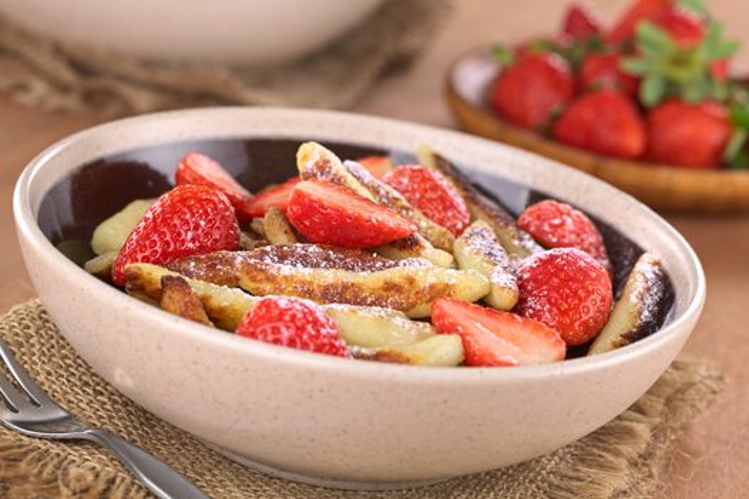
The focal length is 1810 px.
| nearer to lens (the bowl rim / the point at (81, 158)) | The bowl rim. |
| depth of the red strawberry piece @ (496, 335) | 49.3 centimetres. |
| the white ceramic bowl @ (328, 388) z-depth | 45.2 centimetres. |
| proximity winner the point at (49, 207) vs the point at (7, 251) | The point at (49, 207). |
| measured depth of the point at (143, 180) | 59.3 centimetres. |
